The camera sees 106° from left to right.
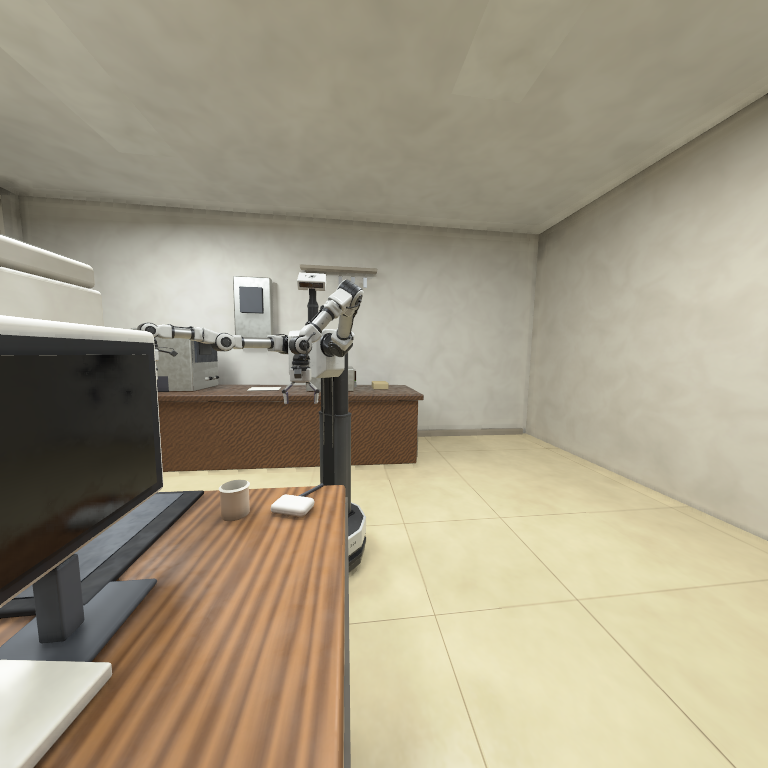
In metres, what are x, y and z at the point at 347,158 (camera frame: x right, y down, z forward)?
(-0.365, -2.255, 2.896)

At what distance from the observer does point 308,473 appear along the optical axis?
10.380 ft

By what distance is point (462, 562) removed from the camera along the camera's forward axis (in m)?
1.842

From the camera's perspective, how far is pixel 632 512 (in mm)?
2469

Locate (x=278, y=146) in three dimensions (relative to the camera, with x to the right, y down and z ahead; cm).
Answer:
(-99.9, -224.9, 274.2)

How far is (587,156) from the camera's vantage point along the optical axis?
2813mm

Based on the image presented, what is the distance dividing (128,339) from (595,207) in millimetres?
4796

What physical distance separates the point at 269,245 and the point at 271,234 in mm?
155

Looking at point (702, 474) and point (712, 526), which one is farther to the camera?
point (702, 474)

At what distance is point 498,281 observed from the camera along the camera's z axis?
4620 mm

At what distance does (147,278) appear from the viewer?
3978 millimetres

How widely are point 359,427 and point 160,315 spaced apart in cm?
326.7

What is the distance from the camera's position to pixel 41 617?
0.521 meters

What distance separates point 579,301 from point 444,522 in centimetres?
339.5

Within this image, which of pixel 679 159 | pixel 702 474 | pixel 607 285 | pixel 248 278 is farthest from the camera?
pixel 248 278

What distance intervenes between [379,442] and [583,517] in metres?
2.020

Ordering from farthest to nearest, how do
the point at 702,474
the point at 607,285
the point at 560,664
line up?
the point at 607,285 > the point at 702,474 > the point at 560,664

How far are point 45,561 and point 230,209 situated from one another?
4667mm

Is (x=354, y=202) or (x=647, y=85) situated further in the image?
(x=354, y=202)

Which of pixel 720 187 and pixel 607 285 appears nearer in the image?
pixel 720 187

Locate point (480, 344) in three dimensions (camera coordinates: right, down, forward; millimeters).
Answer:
(1563, -640, 4691)

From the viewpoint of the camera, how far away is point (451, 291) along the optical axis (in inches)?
178.72

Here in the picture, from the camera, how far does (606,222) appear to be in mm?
3424
